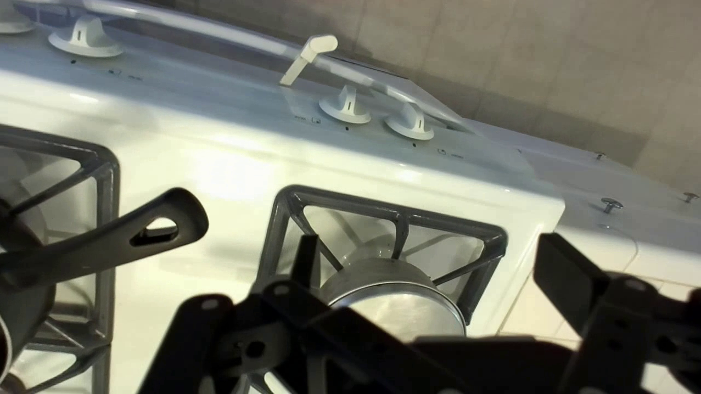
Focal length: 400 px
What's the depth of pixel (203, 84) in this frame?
~40.2 centimetres.

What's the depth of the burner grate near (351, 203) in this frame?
~40.4 centimetres.

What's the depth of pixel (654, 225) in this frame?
~60.0 centimetres.

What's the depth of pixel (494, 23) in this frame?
~124.3 centimetres.

